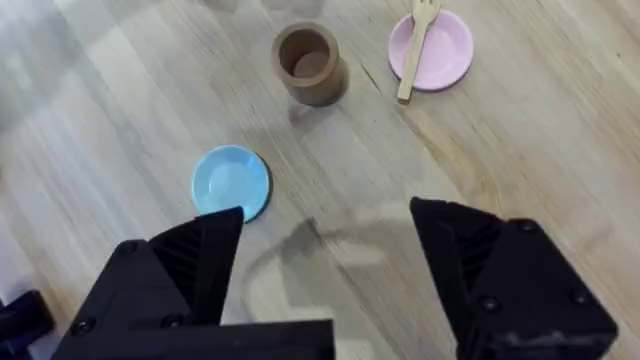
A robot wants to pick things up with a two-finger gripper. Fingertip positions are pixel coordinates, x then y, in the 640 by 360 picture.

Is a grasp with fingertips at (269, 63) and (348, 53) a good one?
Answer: Yes

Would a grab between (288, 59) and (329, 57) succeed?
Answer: No

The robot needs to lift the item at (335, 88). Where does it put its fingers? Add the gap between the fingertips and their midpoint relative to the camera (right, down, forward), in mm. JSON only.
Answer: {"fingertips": [[271, 84], [349, 51]], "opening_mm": 79, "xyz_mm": [-13, -99, 340]}

